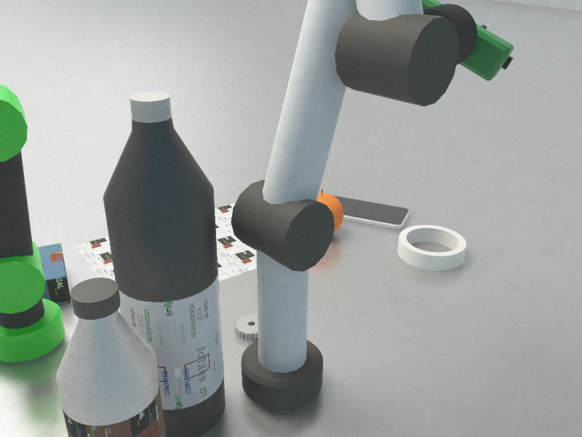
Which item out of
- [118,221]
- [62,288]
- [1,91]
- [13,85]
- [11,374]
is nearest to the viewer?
[118,221]

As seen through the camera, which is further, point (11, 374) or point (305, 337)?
point (11, 374)

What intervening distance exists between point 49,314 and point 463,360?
0.468 meters

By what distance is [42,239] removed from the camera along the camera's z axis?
88.3cm

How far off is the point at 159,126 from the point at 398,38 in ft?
0.609

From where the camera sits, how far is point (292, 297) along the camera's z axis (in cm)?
53.0

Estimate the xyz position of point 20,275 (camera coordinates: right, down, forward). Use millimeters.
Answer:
(-279, 59, 592)

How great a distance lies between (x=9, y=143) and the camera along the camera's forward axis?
537 millimetres

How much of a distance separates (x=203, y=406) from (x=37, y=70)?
1792 mm

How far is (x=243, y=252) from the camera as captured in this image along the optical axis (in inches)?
33.52

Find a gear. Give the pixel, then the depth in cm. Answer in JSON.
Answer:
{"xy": [246, 327], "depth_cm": 67.3}

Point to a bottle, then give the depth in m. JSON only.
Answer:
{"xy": [169, 264], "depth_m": 0.450}

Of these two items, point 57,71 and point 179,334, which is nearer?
point 179,334

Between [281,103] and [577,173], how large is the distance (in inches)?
31.18

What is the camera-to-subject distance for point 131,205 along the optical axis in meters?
0.431

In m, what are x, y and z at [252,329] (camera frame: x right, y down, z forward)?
(-0.045, 0.129, 0.670)

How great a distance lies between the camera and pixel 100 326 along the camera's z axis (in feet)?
1.228

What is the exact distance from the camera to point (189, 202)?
17.34 inches

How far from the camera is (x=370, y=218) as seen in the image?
93.8 cm
